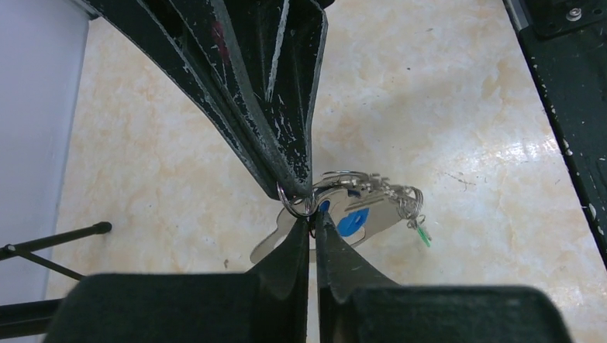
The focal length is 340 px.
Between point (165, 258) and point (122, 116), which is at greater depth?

Point (122, 116) lies farther out.

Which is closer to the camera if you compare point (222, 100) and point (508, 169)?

It looks like point (222, 100) is nearer.

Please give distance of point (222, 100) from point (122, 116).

About 54.7 centimeters.

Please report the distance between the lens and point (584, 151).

I'd say 30.8 centimeters.

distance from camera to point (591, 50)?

Depth: 33.0 centimeters.

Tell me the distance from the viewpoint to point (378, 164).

Roughly 38.3 centimeters.

